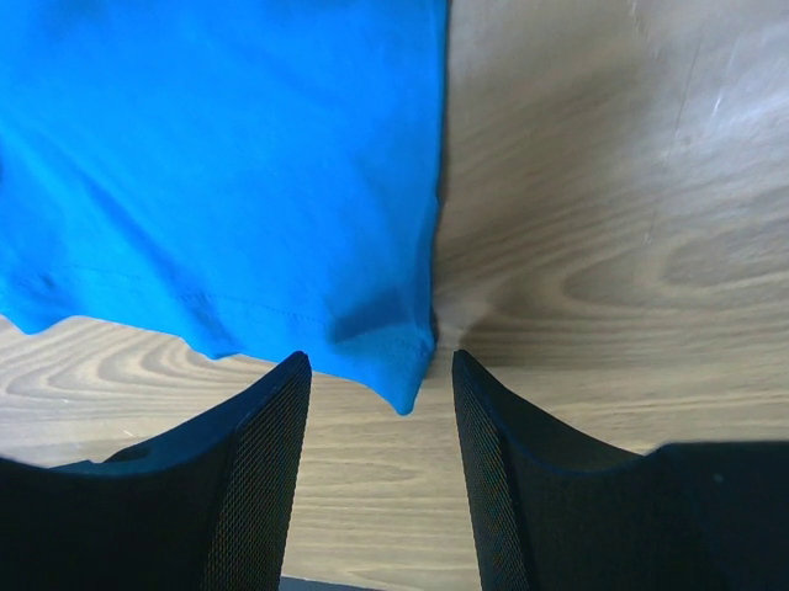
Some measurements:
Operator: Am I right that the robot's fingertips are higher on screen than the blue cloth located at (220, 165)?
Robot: No
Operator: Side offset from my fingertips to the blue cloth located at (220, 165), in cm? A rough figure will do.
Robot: Left by 4 cm
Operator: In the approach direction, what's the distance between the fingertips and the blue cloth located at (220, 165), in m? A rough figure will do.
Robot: 0.03 m
